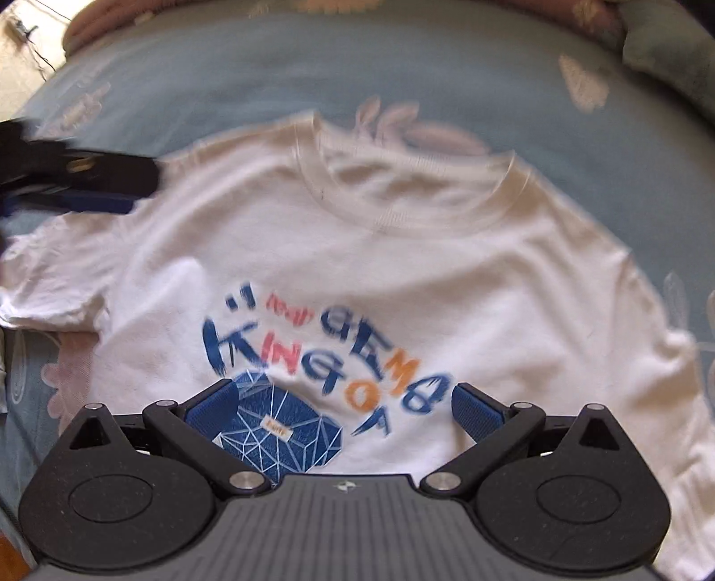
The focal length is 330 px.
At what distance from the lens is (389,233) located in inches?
8.01

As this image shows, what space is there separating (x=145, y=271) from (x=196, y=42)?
41.2 centimetres

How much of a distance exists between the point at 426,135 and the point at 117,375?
0.291 meters

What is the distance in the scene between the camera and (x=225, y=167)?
0.786 feet

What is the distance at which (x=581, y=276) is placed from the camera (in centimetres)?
18.0

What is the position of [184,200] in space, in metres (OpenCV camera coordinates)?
(-0.129, -0.083, 0.233)

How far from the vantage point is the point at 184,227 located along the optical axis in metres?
0.220

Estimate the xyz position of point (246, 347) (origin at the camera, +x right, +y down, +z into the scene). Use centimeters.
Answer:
(-5.8, 2.5, 18.7)

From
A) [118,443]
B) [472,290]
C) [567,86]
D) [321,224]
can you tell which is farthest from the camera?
[567,86]

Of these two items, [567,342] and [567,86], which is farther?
[567,86]

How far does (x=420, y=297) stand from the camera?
0.609 ft

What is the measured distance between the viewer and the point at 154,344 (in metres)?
0.194

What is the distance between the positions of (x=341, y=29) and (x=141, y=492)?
1.551 ft

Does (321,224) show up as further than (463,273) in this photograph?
Yes

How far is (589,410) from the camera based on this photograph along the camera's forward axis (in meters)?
0.075

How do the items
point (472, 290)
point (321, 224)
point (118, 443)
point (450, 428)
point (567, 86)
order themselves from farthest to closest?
point (567, 86) > point (321, 224) > point (472, 290) > point (450, 428) > point (118, 443)

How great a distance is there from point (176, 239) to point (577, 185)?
0.314 meters

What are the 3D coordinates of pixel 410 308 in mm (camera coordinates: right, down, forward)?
(36, 1, 184)

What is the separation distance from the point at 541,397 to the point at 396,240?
0.417 feet

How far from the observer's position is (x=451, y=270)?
0.189 metres

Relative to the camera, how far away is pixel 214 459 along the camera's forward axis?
6.4 centimetres

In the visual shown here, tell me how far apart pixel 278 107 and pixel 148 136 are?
0.483ft

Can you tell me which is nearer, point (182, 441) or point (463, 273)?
point (182, 441)
